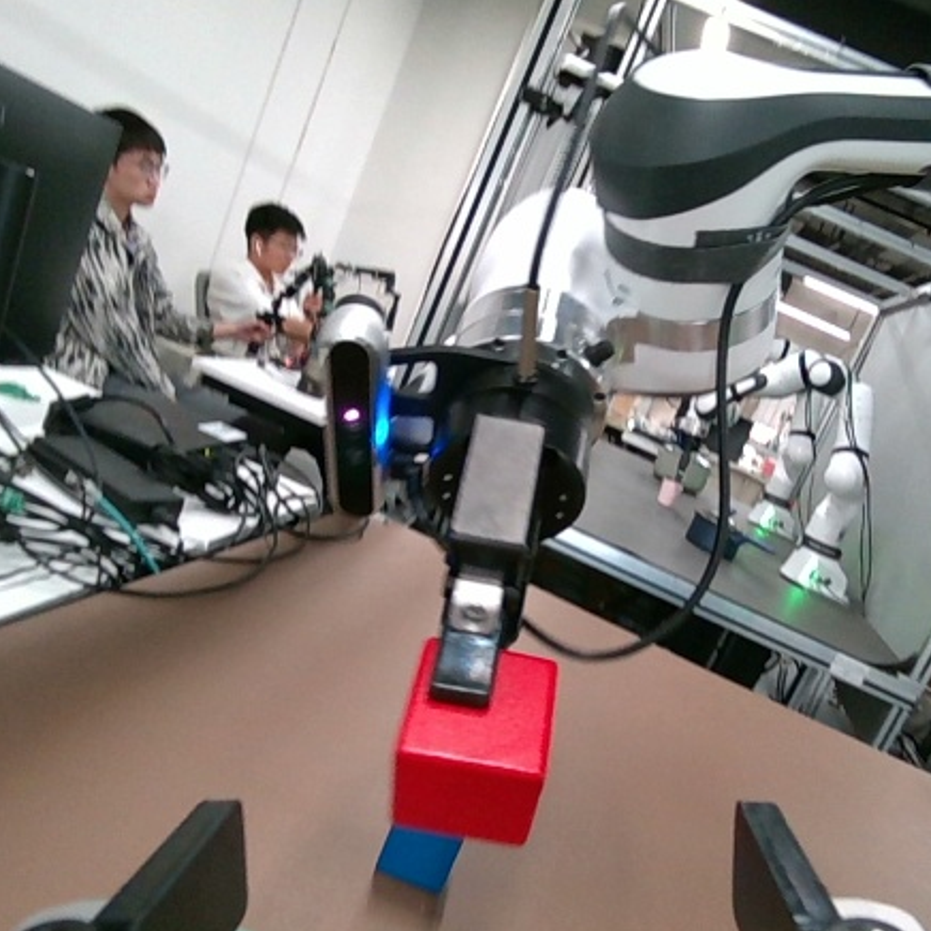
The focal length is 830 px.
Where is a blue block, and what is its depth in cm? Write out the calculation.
Position in the image: (417, 857)
Opposite edges: (384, 841), (450, 867)
Apparent size = √((450 - 384)² + (867 - 841)²) = 71 px
True size ≈ 4.9 cm
Distance from the camera = focal length × true size / apparent size = 830 × 4.9 / 71 = 57.3 cm
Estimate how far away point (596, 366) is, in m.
0.49
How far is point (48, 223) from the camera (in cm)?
96.1
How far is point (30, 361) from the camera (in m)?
1.06
